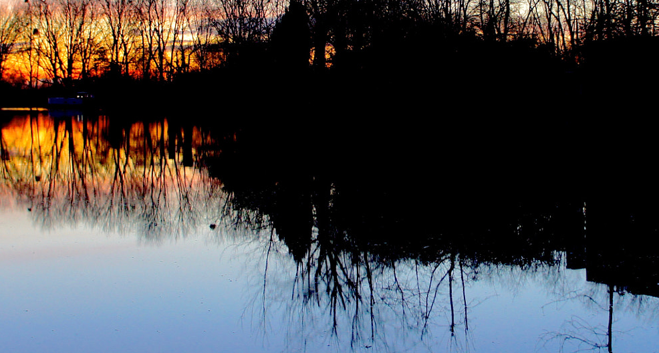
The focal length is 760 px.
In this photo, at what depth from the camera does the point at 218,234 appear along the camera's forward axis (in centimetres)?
967

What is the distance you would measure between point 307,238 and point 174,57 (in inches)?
2620

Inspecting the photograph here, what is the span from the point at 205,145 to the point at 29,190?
1168 cm

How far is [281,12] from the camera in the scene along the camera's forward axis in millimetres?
27982

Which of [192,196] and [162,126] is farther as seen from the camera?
[162,126]

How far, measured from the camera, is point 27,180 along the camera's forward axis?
53.3ft

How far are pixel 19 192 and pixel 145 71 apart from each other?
65.1 m

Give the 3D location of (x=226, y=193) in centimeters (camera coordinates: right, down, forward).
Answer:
(-167, 28, 1338)

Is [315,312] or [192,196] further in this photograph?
[192,196]

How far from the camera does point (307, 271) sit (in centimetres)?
748

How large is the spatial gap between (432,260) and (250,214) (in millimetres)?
3892

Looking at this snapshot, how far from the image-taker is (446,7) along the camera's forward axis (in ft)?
94.3

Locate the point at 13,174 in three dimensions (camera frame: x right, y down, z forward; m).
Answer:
(-6.50, -0.06, 17.45)

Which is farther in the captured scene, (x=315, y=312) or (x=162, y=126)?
(x=162, y=126)

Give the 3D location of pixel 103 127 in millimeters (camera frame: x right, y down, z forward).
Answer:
(-11641, -2629, 42870)

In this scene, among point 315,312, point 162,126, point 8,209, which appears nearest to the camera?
point 315,312

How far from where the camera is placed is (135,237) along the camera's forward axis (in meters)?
9.74

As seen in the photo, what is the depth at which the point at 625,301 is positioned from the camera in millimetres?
6031

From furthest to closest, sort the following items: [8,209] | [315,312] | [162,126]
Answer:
[162,126] → [8,209] → [315,312]

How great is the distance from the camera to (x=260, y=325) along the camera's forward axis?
19.1 ft

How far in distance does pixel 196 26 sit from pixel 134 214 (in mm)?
51343

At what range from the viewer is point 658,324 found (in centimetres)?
538

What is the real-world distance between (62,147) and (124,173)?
31.9 feet
